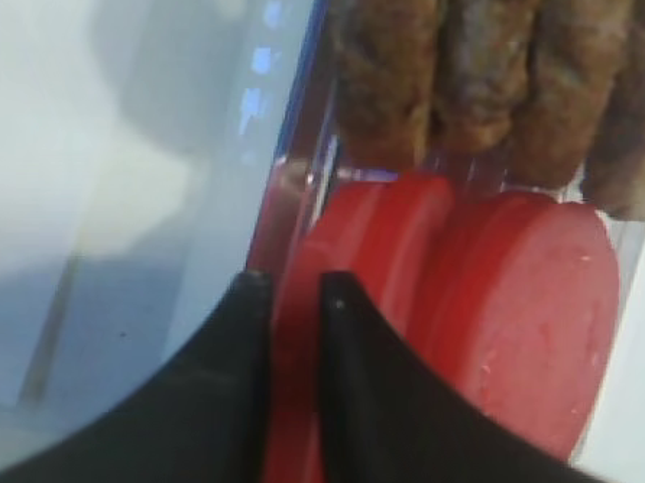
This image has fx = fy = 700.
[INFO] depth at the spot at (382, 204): 14.2cm
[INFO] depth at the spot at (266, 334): 10.3cm
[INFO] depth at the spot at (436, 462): 6.5cm
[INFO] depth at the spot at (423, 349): 15.8cm
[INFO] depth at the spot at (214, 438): 6.9cm
